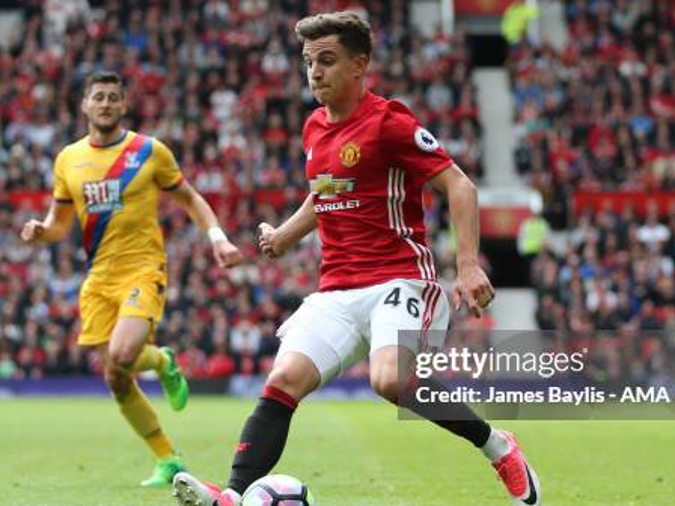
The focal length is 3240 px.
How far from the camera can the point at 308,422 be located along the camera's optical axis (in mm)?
38208

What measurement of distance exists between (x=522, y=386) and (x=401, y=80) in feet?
159

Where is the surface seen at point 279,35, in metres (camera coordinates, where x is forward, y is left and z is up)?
(69.89, 1.25, 4.69)

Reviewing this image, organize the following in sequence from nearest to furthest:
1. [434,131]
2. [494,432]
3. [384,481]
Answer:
[494,432] → [384,481] → [434,131]

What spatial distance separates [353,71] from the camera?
1514 cm

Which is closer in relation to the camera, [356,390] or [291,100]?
[356,390]

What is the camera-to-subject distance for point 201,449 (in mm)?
28344

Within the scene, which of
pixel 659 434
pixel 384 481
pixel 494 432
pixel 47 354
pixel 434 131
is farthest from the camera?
pixel 434 131

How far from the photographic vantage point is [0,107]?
6634 centimetres

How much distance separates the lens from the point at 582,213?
61882mm

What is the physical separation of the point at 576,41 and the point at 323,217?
56610 mm

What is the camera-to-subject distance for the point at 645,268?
57507mm

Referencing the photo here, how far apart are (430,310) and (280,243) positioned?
3.32 ft

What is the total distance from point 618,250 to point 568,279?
2.08 m

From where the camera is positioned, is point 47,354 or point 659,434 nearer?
point 659,434

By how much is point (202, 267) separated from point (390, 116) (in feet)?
140

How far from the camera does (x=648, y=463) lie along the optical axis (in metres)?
25.6

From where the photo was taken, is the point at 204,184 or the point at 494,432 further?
the point at 204,184

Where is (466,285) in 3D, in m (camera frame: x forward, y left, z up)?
(14.11, -0.56, -0.14)

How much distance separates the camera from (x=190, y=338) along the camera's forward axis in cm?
5510

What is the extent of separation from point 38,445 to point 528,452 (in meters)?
4.69

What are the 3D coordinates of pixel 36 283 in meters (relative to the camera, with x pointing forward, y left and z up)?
(57.52, 5.33, -0.55)

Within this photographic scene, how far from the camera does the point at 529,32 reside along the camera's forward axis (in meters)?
73.1
